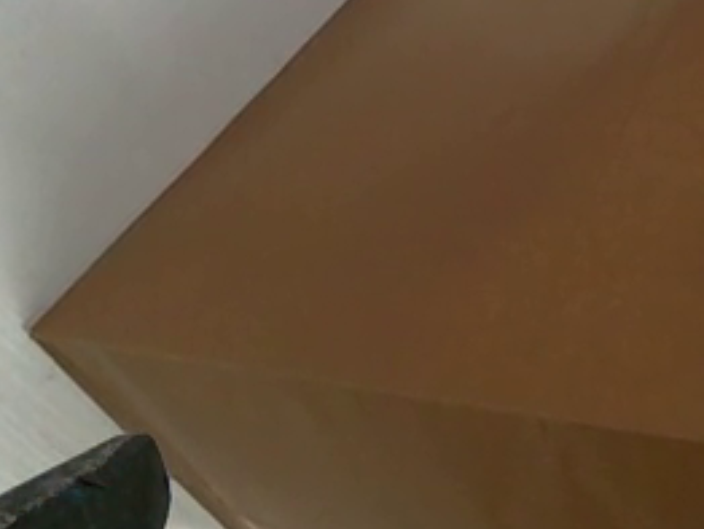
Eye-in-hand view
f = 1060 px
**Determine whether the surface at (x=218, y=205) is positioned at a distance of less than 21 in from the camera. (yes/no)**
yes

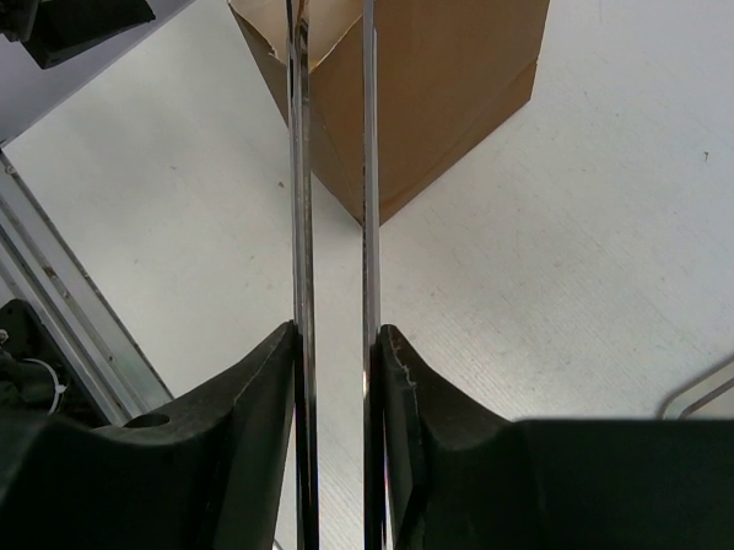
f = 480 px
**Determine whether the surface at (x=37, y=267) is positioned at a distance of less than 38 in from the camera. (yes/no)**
yes

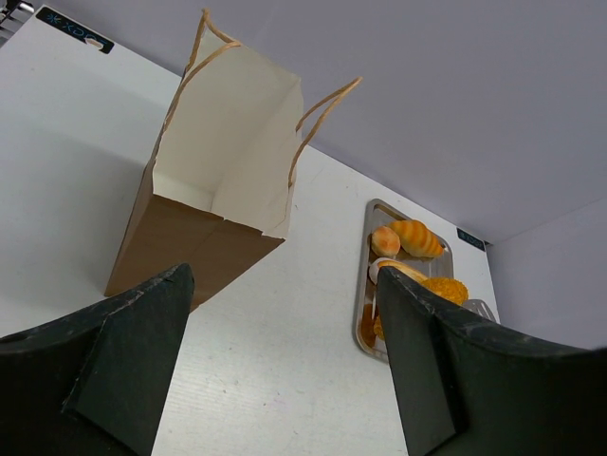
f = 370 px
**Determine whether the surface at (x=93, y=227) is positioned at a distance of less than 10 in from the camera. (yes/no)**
no

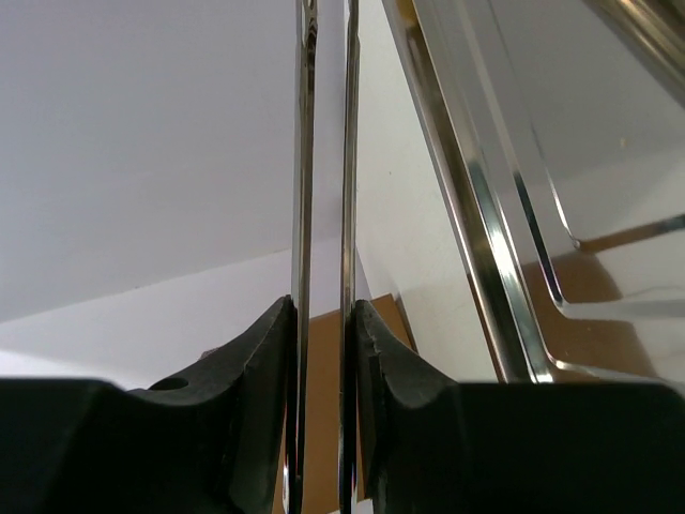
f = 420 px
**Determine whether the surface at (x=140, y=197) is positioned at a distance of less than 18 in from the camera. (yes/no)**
no

